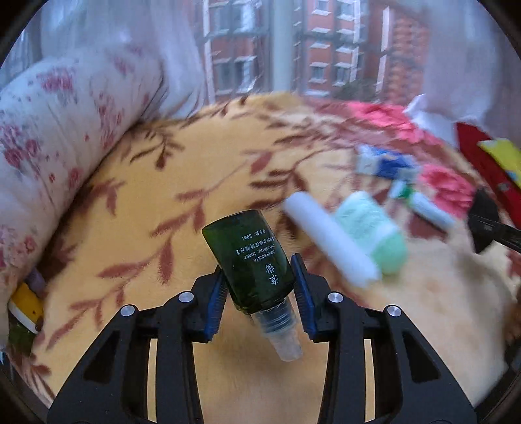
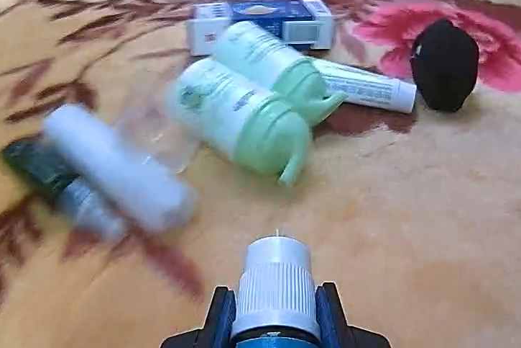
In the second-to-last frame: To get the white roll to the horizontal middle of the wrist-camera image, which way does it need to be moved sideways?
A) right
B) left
B) left

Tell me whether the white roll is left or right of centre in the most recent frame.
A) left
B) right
A) left

